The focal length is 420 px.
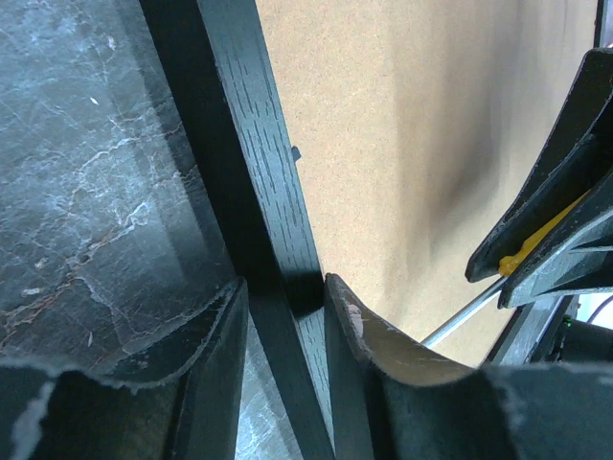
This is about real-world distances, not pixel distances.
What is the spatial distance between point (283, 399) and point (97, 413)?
148mm

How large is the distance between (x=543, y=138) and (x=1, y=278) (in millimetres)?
367

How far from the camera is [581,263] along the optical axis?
0.196 meters

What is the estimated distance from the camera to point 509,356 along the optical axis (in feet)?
1.186

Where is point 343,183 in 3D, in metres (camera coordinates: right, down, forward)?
(0.014, -0.018, 0.157)

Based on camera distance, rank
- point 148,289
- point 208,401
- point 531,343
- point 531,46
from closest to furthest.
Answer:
1. point 208,401
2. point 148,289
3. point 531,46
4. point 531,343

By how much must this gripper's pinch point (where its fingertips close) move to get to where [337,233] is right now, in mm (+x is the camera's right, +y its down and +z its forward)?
(20, -18, 11)

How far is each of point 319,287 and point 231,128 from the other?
0.209 feet

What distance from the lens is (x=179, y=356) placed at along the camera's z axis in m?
0.077

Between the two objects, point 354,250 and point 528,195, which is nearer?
point 354,250

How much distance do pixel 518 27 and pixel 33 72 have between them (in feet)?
0.883

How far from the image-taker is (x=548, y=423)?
3.2 centimetres

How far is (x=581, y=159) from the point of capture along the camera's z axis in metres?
0.196

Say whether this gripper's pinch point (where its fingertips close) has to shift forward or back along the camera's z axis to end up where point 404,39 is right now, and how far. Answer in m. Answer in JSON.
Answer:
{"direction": "forward", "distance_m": 0.022}

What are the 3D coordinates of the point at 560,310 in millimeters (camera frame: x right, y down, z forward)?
(353, 111, 586)

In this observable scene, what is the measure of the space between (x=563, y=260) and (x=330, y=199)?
0.371 feet

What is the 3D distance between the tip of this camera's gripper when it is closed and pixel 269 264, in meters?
0.020

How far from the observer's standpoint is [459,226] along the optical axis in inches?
9.54

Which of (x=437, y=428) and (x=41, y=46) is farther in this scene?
(x=41, y=46)

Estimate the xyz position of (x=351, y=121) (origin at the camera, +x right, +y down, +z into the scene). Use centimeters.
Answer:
(1.6, -4.0, 15.3)

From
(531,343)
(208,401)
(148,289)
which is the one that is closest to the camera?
(208,401)

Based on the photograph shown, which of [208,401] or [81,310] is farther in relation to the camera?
[81,310]

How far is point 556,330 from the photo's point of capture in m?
0.565

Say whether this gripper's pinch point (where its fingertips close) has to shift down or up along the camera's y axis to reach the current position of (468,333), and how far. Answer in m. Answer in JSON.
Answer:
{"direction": "down", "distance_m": 0.052}

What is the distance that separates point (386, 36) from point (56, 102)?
0.120 m

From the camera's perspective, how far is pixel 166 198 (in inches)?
4.88

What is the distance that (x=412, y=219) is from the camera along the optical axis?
0.200 m
